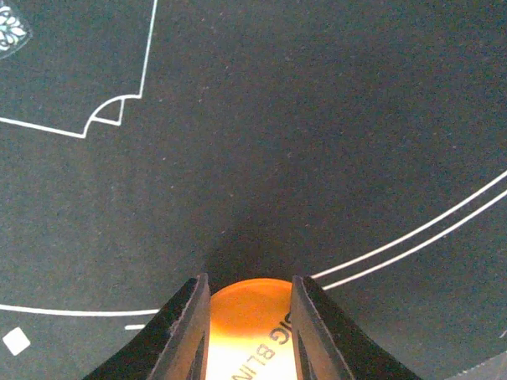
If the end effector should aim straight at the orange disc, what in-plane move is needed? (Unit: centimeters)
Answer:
0.0cm right and 1.8cm down
